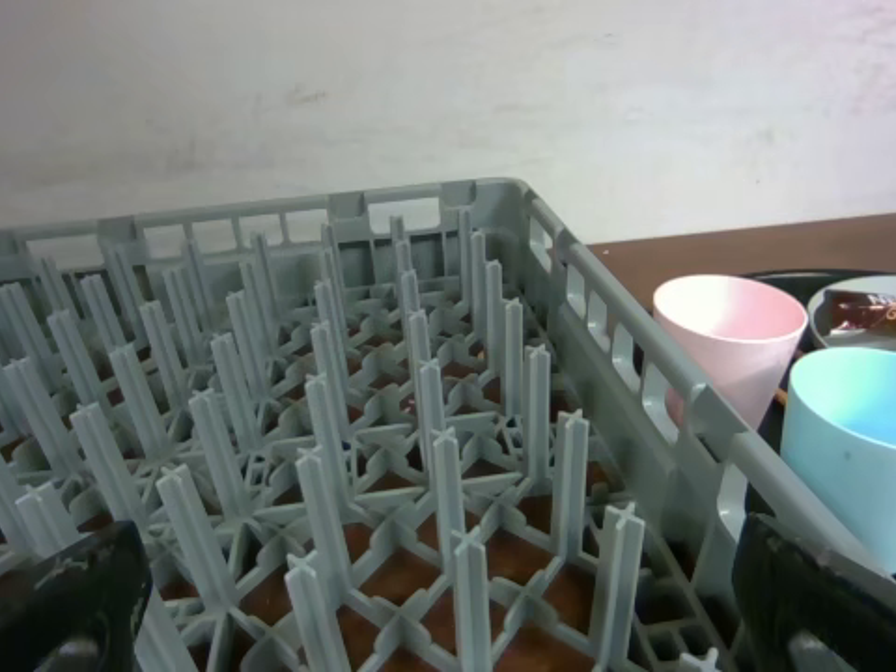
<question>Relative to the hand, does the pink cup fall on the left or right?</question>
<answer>right</answer>
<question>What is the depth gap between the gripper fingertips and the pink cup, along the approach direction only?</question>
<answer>approx. 25.4 cm</answer>
